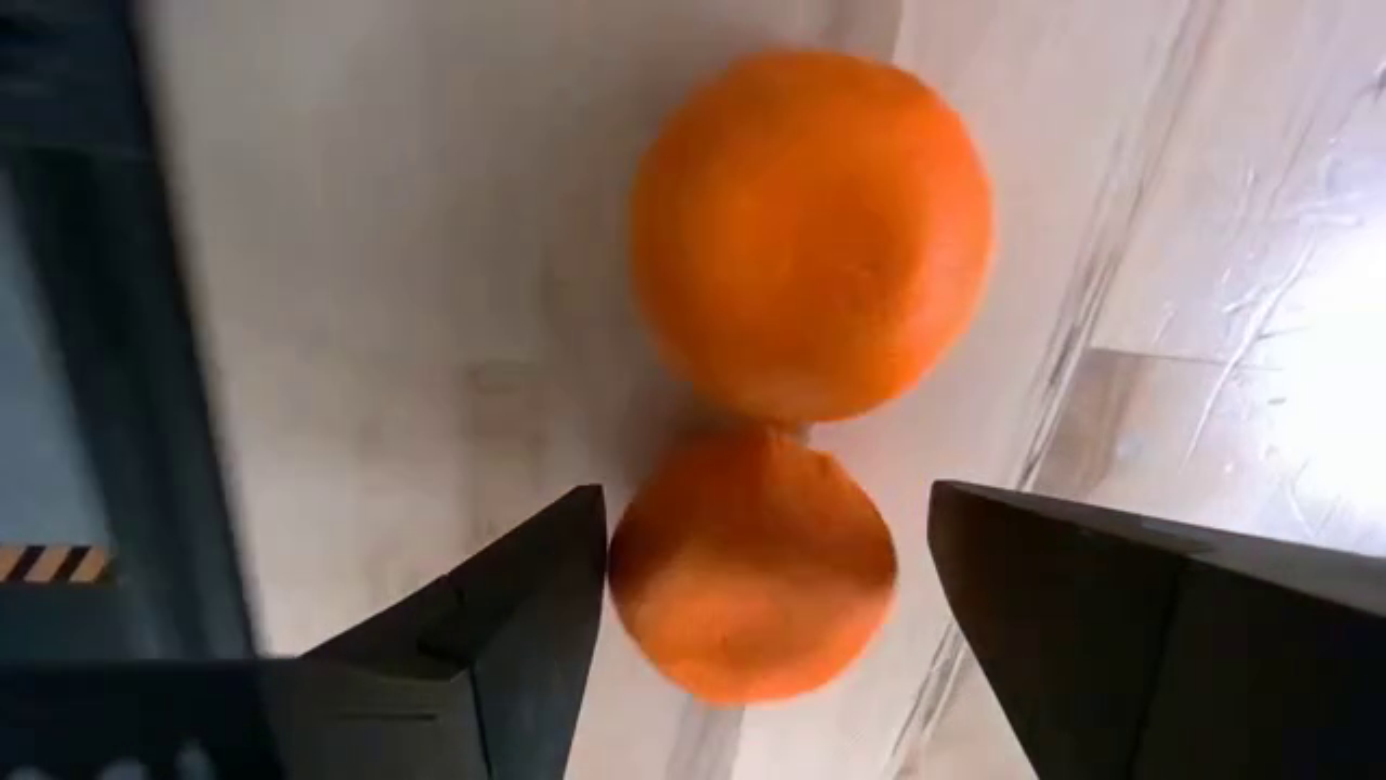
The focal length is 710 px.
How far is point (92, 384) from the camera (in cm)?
10.5
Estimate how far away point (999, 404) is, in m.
0.118
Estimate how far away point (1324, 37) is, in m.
0.096
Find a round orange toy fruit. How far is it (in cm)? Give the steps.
Position in the image: (752, 551)
Edge pixels: (655, 664), (846, 472)
Span in the image = √((846 − 655)² + (664 − 472)²) = 271 px
Physical span ≈ 3.9 cm
Depth = focal length × physical span ÷ span in the image = 710 × 3.9 ÷ 271 = 10.2 cm
